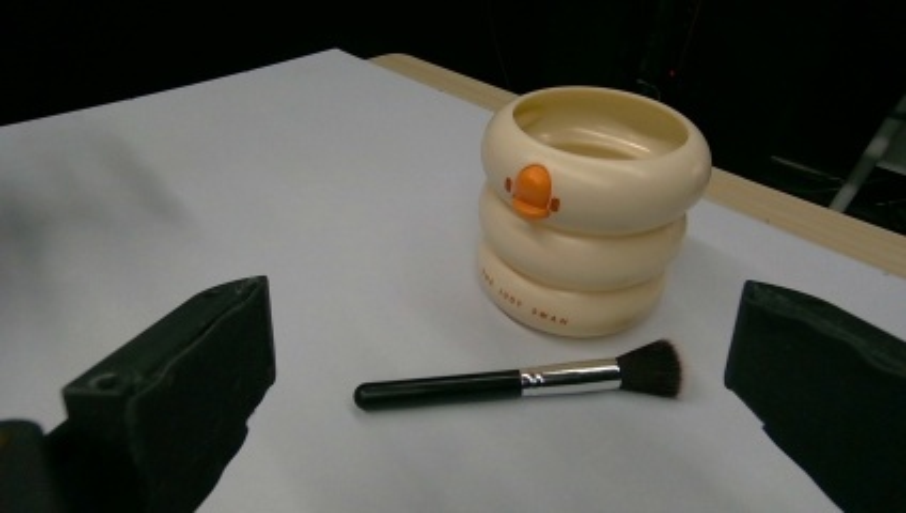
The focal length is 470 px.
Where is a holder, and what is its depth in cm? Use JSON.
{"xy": [592, 210], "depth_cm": 18.5}
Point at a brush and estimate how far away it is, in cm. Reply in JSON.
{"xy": [520, 381], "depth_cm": 20.8}
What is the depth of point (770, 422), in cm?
8.1
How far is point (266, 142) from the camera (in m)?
0.41
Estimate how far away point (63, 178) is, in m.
0.36
